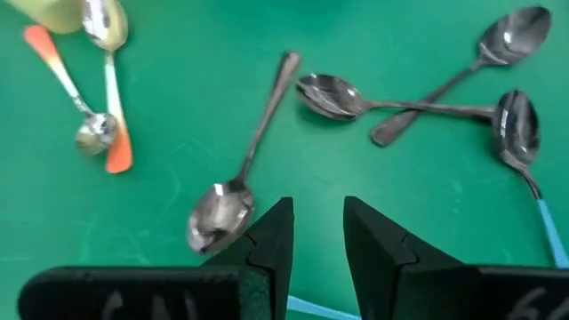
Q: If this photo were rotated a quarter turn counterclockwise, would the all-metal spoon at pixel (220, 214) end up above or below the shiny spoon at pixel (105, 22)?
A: above
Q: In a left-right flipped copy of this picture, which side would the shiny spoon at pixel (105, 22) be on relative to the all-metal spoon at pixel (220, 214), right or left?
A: right
